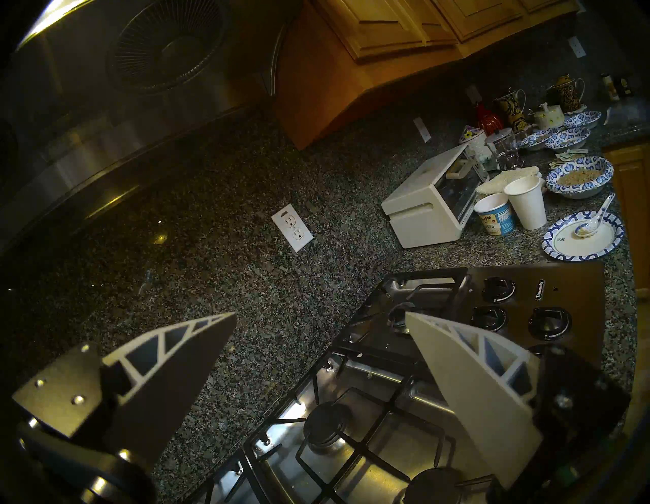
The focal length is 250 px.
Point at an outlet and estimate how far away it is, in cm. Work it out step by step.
Location: (292, 226)
Edges: (280, 210), (305, 244)
Size in pixels = sqrt((305 - 280)^2 + (244 - 210)^2) = 42 px
Actual size ≈ 11.1 cm
Distance from the camera = focal length * actual size / size in pixels = 250 * 11.1 / 42 = 66.1 cm
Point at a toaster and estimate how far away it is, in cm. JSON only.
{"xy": [429, 209], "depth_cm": 69.4}
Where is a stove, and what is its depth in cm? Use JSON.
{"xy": [366, 429], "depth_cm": 36.0}
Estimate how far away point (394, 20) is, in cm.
52.8
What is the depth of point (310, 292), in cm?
65.1
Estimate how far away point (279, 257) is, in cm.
61.7
